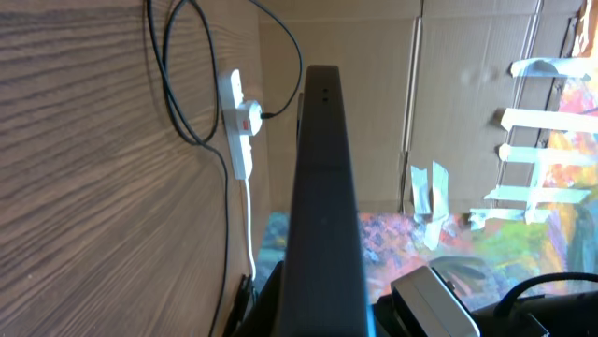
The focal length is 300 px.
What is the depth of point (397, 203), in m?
1.053
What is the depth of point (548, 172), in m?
1.007
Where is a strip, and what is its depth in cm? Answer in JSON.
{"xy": [518, 117], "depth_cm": 93.1}
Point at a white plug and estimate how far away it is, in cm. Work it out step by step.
Location: (241, 111)
Edges: (225, 126), (261, 120)
Size in the image = √((261 − 225)² + (126 − 120)²) = 36 px
Actual size ≈ 6.4 cm
Distance = focal length × actual size ÷ size in the image = 300 × 6.4 ÷ 36 = 53.3 cm
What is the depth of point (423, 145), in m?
0.971
